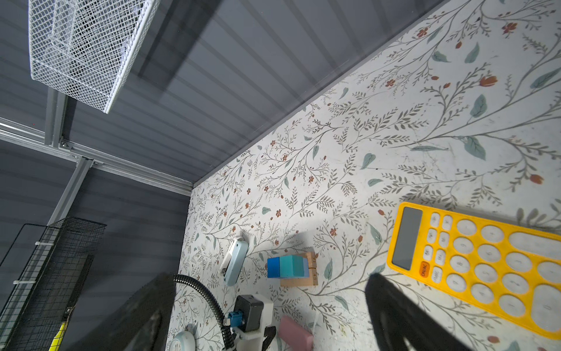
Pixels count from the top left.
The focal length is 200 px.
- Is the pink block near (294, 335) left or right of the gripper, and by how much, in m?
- 0.04m to the right.
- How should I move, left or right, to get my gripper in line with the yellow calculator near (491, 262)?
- Right.
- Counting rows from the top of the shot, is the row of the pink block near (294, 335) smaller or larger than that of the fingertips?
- Larger.
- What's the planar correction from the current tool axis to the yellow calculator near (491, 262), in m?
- 0.23m to the right, then 0.08m down.
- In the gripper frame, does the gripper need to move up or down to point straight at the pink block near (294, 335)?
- Down.
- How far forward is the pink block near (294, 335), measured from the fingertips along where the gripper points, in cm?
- Approx. 11cm.
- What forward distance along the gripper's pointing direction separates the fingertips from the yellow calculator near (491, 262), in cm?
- Approx. 8cm.
